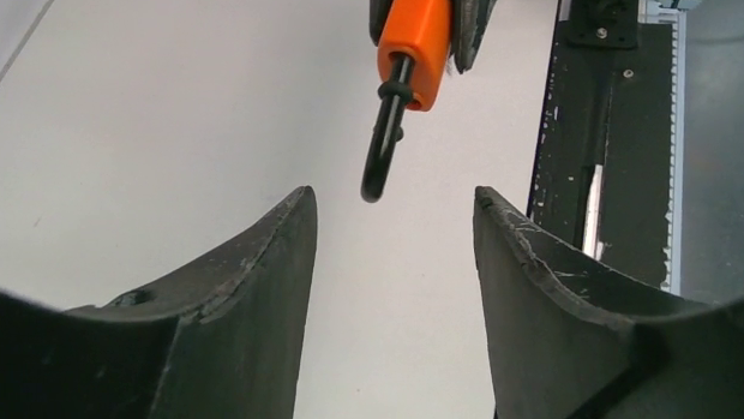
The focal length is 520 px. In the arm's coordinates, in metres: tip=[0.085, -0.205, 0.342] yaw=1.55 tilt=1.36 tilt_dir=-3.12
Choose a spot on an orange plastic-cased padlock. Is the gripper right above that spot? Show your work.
Orange plastic-cased padlock: pixel (420, 19)
Where the gripper would land: (394, 196)
Error right in the image ≈ 0.011 m
Error up in the image ≈ 0.049 m
Image right, in the arm's axes = (cos(yaw), sin(yaw)) = (cos(1.55), sin(1.55)) = (0.021, 1.000)
Image up, in the arm's axes = (-sin(yaw), cos(yaw)) = (-1.000, 0.021)
Move = error right * image right + error up * image up = 0.011 * (0.021, 1.000) + 0.049 * (-1.000, 0.021) = (-0.049, 0.012) m
New position = tip + move = (0.085, -0.205) + (-0.049, 0.012) = (0.036, -0.193) m
Length of the move = sqrt((-0.049)^2 + 0.012^2) = 0.050 m
Lined up (within 0.02 m)? 0.050 >= 0.02, so no
